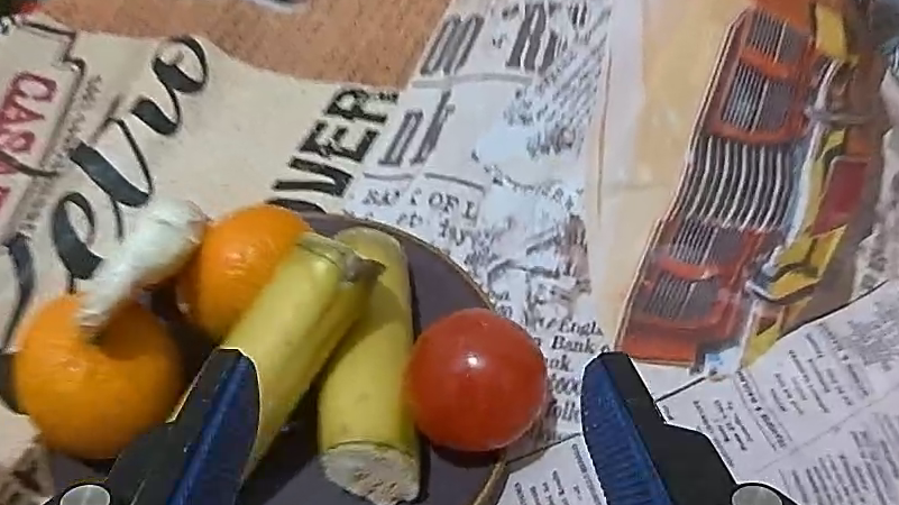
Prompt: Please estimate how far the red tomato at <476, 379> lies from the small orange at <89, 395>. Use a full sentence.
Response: The actual distance between the red tomato at <476, 379> and the small orange at <89, 395> is close to 13.7 cm.

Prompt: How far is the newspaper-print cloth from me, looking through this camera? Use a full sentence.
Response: The distance between the lens and the newspaper-print cloth is 34.8 cm.

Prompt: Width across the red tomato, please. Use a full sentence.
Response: A grasp on the red tomato requires a jaw opening of about 4.7 cm.

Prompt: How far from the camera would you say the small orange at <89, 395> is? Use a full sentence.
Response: The scene depth at the small orange at <89, 395> is 22.3 cm.

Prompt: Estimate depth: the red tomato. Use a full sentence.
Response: The camera is separated from the red tomato by 21.7 cm.

